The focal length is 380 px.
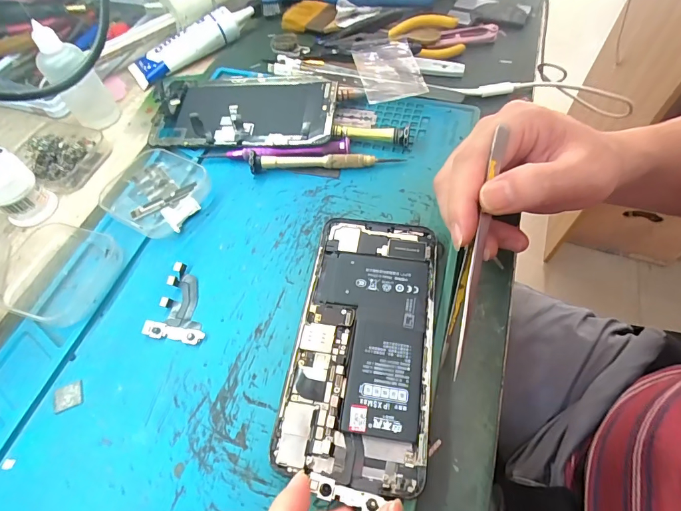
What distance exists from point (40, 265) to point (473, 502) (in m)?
0.308

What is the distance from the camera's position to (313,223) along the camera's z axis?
271 millimetres

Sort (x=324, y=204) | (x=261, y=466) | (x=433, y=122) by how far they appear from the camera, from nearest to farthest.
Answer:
1. (x=261, y=466)
2. (x=324, y=204)
3. (x=433, y=122)

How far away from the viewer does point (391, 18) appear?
38.0cm

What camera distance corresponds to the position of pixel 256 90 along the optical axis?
33.2 cm

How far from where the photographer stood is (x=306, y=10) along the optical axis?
412 millimetres

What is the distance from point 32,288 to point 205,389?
140 mm

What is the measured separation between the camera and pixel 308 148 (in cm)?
29.6

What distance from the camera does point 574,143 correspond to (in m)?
0.206

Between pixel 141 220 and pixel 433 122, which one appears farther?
pixel 433 122

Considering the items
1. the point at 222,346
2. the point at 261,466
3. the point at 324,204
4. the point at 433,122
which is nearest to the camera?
the point at 261,466

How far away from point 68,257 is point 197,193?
0.095m

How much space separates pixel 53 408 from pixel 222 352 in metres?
0.093

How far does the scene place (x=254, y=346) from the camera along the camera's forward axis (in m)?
0.227

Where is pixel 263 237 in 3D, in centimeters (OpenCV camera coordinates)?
(-5.3, -1.3, 26.7)

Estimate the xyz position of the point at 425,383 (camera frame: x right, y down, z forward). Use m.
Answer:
(0.045, 0.068, 0.204)

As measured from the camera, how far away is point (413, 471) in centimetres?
18.5

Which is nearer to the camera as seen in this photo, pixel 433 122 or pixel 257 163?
pixel 257 163

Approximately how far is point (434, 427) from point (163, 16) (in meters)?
0.437

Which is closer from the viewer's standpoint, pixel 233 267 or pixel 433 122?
pixel 233 267

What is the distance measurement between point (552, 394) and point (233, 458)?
37.1 centimetres

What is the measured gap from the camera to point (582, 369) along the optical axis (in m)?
0.420

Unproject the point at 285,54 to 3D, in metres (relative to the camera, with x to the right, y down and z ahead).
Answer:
(-0.053, -0.193, 0.370)
